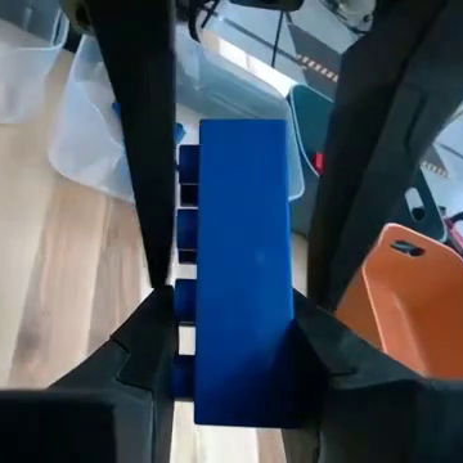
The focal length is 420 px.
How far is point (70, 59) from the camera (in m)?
0.391
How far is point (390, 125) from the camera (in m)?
0.087
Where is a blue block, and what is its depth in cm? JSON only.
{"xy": [246, 390], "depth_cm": 8.0}
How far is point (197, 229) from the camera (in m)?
0.093
